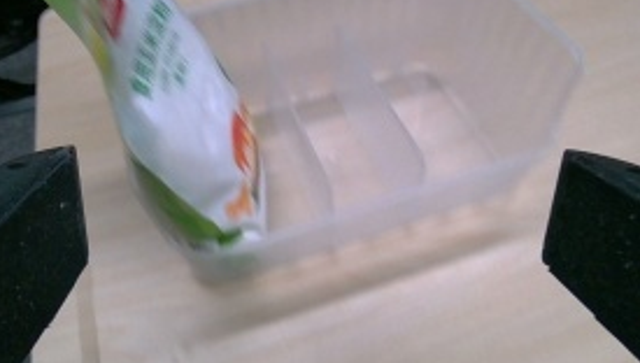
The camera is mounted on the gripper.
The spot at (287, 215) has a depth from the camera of 32.3 cm.
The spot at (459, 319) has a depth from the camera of 28.2 cm.
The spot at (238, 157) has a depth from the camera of 26.1 cm.
